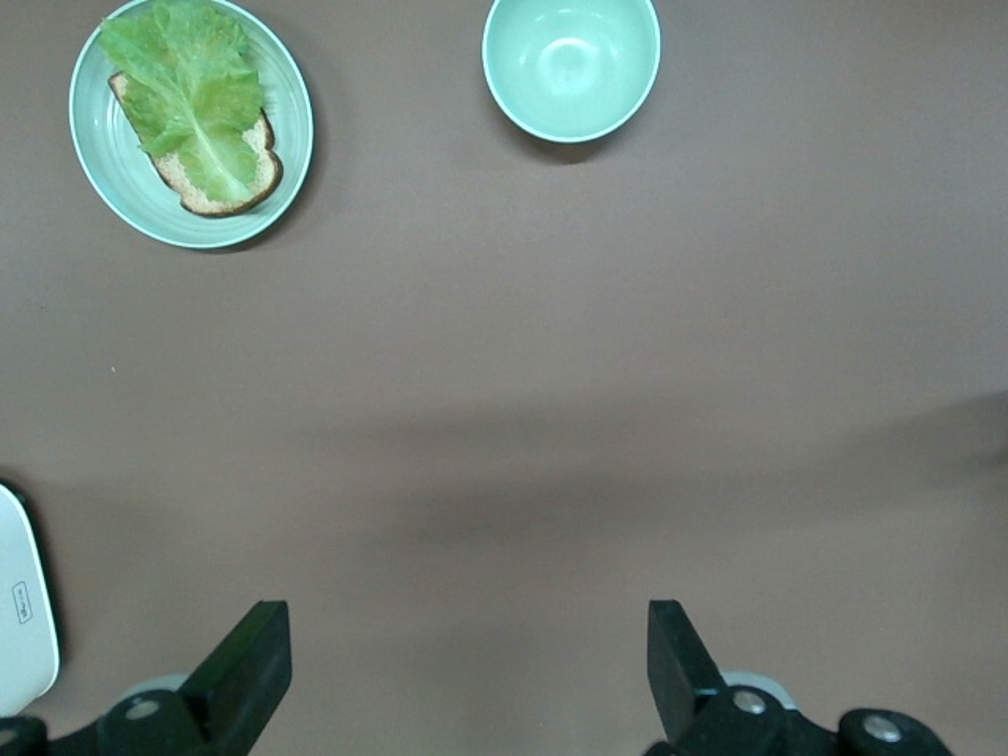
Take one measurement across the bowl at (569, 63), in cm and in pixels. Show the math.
Real size ≈ 13.3 cm
Edges: (485, 71), (655, 71)
Apparent size = 655 − 485 = 170 px
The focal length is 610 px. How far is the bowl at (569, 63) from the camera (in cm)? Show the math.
Distance from the camera = focal length × real size ÷ apparent size = 610 × 13.3 ÷ 170 = 47.7 cm
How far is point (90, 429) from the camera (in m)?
0.568
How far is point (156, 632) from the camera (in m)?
0.605
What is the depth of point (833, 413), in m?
0.559
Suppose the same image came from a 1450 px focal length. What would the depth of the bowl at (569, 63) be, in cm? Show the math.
Distance from the camera = focal length × real size ÷ apparent size = 1450 × 13.3 ÷ 170 = 113.4 cm
